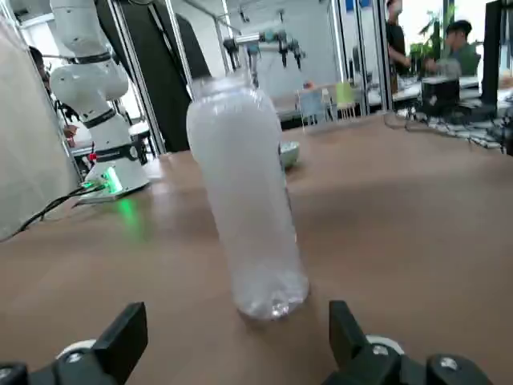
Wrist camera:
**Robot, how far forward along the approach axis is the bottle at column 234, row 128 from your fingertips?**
~4.9 inches

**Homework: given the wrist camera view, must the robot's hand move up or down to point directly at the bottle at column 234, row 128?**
up

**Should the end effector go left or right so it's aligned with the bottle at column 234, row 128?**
left

